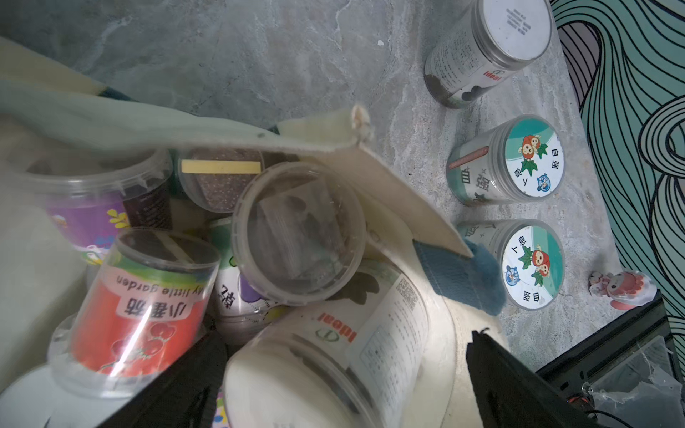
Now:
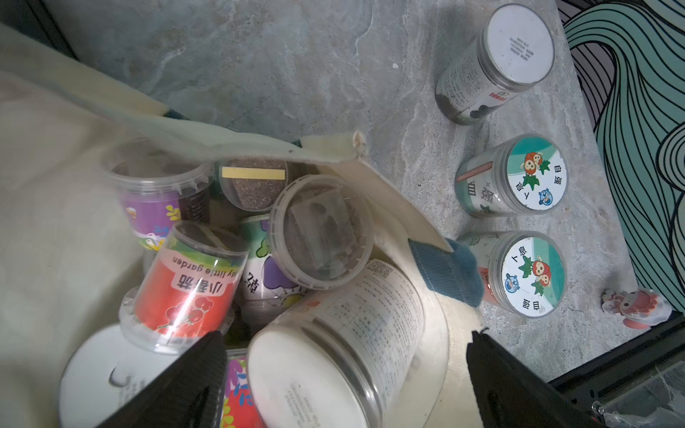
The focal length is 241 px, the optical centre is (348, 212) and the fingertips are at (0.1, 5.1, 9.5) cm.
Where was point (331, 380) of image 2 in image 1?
[323, 407]
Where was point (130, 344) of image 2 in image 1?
[65, 391]
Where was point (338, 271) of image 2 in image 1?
[320, 281]
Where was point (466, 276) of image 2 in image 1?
[487, 285]
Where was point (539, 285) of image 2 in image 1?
[539, 276]
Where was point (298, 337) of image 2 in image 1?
[281, 358]
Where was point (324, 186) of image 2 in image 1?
[304, 176]
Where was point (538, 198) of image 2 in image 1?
[536, 184]
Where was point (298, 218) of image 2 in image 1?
[269, 216]
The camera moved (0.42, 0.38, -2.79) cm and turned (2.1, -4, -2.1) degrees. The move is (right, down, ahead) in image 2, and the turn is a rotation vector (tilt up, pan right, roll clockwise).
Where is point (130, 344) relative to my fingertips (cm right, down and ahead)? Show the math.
In image 1: (65, 391)
Lens distortion: small
Without the rotation = (65, 391) rotated by (-2.1, 4, 2.1) degrees = (90, 381)
Shift in x = 90 - 130 = -40 px
Pixels from centre = 90 - 348 = -258 px
Depth = (focal length · move right - pixels from centre · move ahead) / shift = (241 · 0.42 - (-258) · (-2.79)) / (-40) = (101.22 - 719.82) / (-40) = -618.6 / (-40) = 15.5 cm
Right of the camera ≈ -14.2 cm
Down from the camera ≈ 8.0 cm
From the fingertips = (right, down, depth) - fingertips = (-14.2, 8.0, 15.5) - (0.1, 5.1, 9.5) = (-14.3, 2.9, 6.0) cm
If I closed now, would that point be between the fingertips? no
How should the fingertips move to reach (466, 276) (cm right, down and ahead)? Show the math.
In image 1: (487, 285)
Lens distortion: small
Without the rotation = (487, 285) rotated by (-2.1, 4, 2.1) degrees = (509, 304)
Shift in x = 509 - 466 = 43 px
Pixels from centre = 509 - 348 = 161 px
Depth = (focal length · move right - pixels from centre · move ahead) / shift = (241 · 0.42 - 161 · (-2.79)) / 43 = (101.22 - (-449.19)) / 43 = 550.41 / 43 = 12.8 cm
Right of the camera ≈ 6.2 cm
Down from the camera ≈ 3.2 cm
From the fingertips = (right, down, depth) - fingertips = (6.2, 3.2, 12.8) - (0.1, 5.1, 9.5) = (6.1, -1.9, 3.3) cm
If I closed now, would that point be between the fingertips? no
